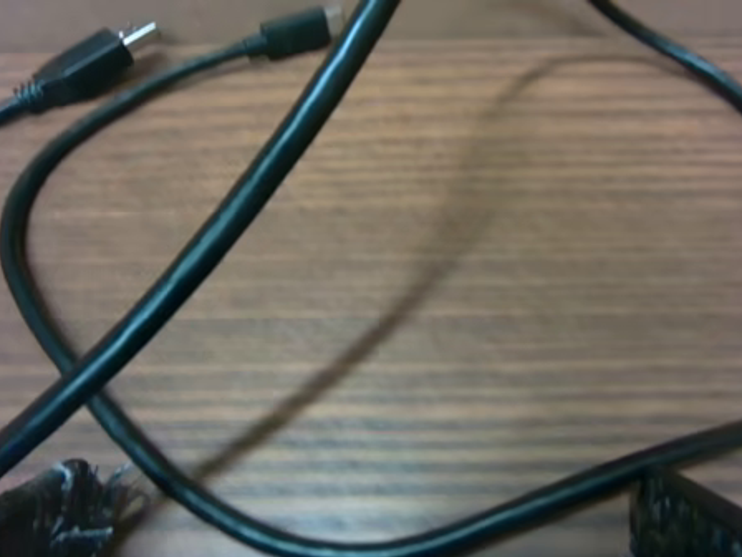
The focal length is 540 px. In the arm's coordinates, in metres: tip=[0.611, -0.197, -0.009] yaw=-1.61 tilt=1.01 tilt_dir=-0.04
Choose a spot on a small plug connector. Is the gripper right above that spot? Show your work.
Small plug connector: at (83, 72)
Spot straight below the gripper: (373, 499)
Gap right in the picture ≈ -0.090 m
Gap up in the picture ≈ 0.123 m
Picture right, in the arm's axes = (cos(yaw), sin(yaw)) = (cos(-1.61), sin(-1.61)) = (-0.039, -0.999)
Picture up, in the arm's axes = (-sin(yaw), cos(yaw)) = (0.999, -0.039)
Move = gap right * picture right + gap up * picture up = -0.090 * (-0.039, -0.999) + 0.123 * (0.999, -0.039) = (0.126, 0.085) m
Goal = tip + move = (0.611, -0.197) + (0.126, 0.085) = (0.737, -0.112) m
Distance to move = sqrt(0.126^2 + 0.085^2) = 0.152 m
Lined up (within 0.02 m)? 0.152 >= 0.02, so no
